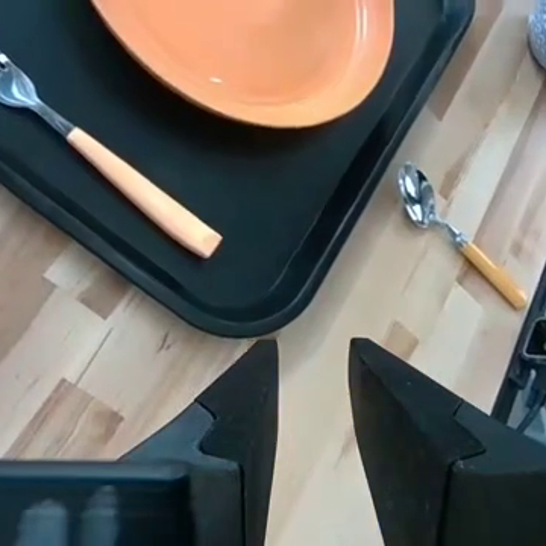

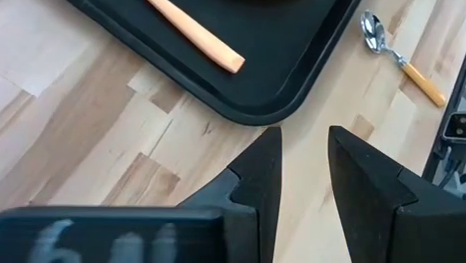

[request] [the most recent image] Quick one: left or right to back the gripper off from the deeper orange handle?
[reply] Left
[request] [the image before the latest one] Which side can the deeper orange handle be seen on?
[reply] Right
